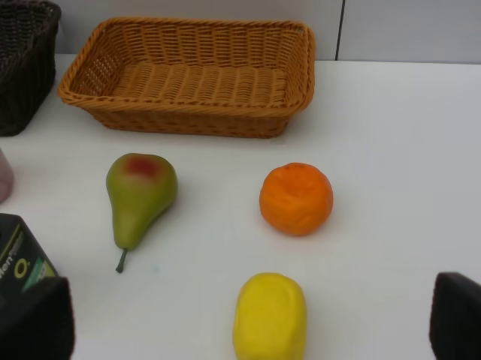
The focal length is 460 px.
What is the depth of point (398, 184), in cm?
50.6
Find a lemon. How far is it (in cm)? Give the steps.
Position in the image: (270, 304)
Endpoints: (234, 316), (306, 316)
Span in the image = 306 - 234 = 72 px
Actual span ≈ 5.6 cm
Depth = focal length * actual span / span in the image = 460 * 5.6 / 72 = 35.8 cm
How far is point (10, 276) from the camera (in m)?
0.325
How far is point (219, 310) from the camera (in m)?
0.412
